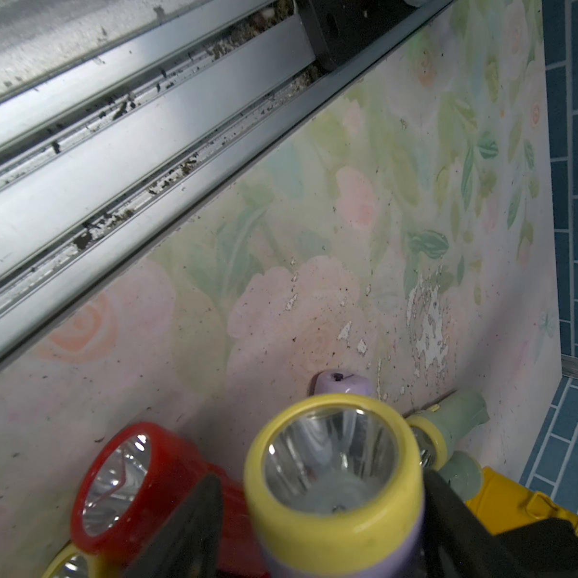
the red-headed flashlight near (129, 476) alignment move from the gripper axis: Left: 7.4 centimetres, down: 3.0 centimetres
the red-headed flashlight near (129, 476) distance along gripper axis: 2.4 centimetres
